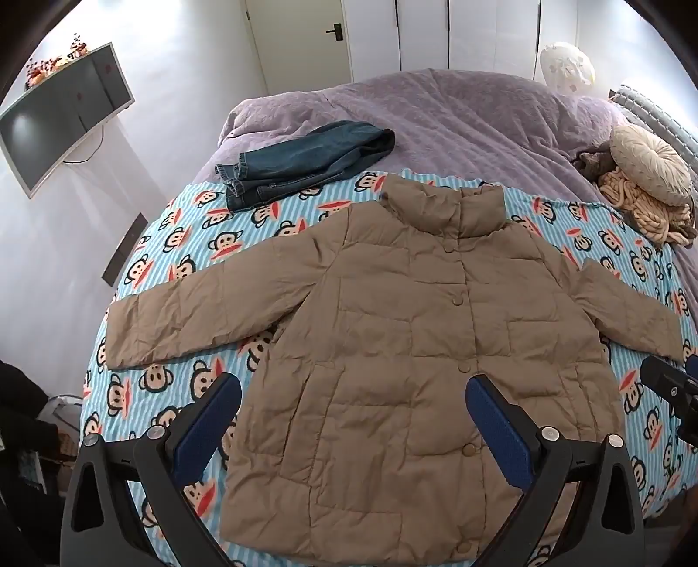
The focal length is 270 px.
Checking: how far is the tan quilted puffer jacket at [392, 340] from my camera right now (cm)?
32.9 cm
Which object has the greater depth, the point at [211, 375] or the purple blanket at [458, 117]?
the purple blanket at [458, 117]
is there a blue striped monkey-print sheet here
yes
Tell me how far it is between the point at [276, 81] and the point at [380, 176]. Measure in cm.
248.4 cm
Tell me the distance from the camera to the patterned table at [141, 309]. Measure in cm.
patterned table not found
